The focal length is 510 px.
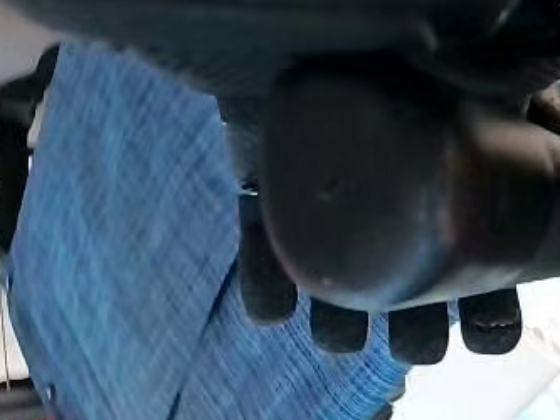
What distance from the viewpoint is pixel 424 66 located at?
63 mm

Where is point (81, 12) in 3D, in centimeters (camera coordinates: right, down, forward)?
(-2.0, -2.1, 6.3)

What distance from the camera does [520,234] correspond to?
0.068 metres

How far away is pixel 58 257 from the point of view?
49.9 cm

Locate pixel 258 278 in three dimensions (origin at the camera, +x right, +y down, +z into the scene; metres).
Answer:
(-0.005, 0.018, 0.134)

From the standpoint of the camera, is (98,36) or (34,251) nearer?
(98,36)

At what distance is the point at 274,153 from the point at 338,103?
14 mm

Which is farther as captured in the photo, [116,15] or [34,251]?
[34,251]

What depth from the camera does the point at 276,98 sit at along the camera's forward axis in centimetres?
7.4

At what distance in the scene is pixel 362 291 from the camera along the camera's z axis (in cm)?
7.0

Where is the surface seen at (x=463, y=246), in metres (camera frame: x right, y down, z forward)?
(0.023, 0.004, 0.061)

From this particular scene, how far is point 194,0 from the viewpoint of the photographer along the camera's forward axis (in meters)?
0.057

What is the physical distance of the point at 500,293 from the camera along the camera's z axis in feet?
0.403

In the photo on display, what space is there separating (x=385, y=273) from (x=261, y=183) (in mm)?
26

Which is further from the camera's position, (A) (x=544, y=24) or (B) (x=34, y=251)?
(B) (x=34, y=251)

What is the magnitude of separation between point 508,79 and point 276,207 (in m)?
0.037

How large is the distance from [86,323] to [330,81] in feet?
1.433

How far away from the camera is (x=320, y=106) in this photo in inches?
2.67

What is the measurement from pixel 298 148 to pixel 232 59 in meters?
0.013

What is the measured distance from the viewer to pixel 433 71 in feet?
0.207

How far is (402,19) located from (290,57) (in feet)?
0.053
